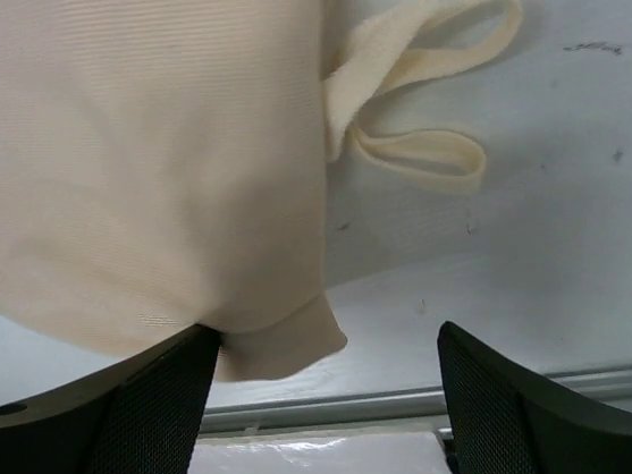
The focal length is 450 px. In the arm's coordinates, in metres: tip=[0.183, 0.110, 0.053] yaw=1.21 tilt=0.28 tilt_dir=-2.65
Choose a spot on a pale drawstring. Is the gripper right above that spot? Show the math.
Pale drawstring: pixel (373, 62)
Where the gripper would land: (330, 315)
Gap right in the picture ≈ 0.006 m
Gap up in the picture ≈ 0.075 m
Picture right, in the arm's axes = (cos(yaw), sin(yaw)) = (cos(1.21), sin(1.21)) = (0.353, 0.936)
Picture up, in the arm's axes = (-sin(yaw), cos(yaw)) = (-0.936, 0.353)
Move = gap right · picture right + gap up · picture up = 0.006 · (0.353, 0.936) + 0.075 · (-0.936, 0.353) = (-0.068, 0.032) m
Goal = tip + move = (0.183, 0.110) + (-0.068, 0.032) = (0.115, 0.142) m
Length of the move = √((-0.068)² + 0.032²) = 0.075 m
Lined up (within 0.02 m)? 0.075 ≥ 0.02, so no
